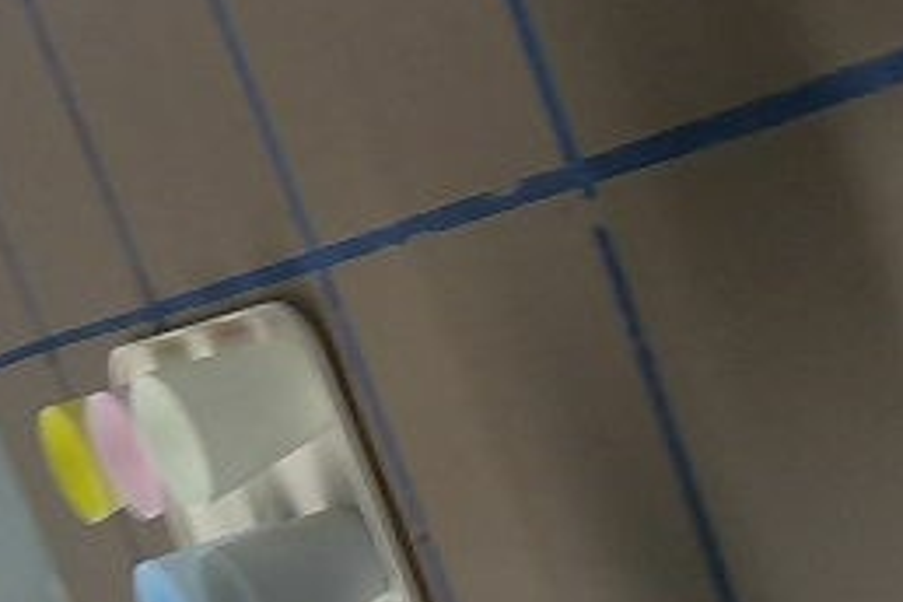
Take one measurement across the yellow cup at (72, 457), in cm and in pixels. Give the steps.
Real size ~ 7.6 cm
Opposite edges: (54, 407), (97, 522)
Size in the image = sqrt((97 - 54)**2 + (522 - 407)**2) = 123 px
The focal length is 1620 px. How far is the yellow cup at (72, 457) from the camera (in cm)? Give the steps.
Distance from the camera = focal length * real size / size in the image = 1620 * 7.6 / 123 = 100.1 cm
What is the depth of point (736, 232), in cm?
56.8
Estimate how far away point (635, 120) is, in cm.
58.6
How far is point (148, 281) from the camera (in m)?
1.009
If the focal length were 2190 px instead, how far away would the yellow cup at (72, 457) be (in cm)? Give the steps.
Distance from the camera = focal length * real size / size in the image = 2190 * 7.6 / 123 = 135.3 cm
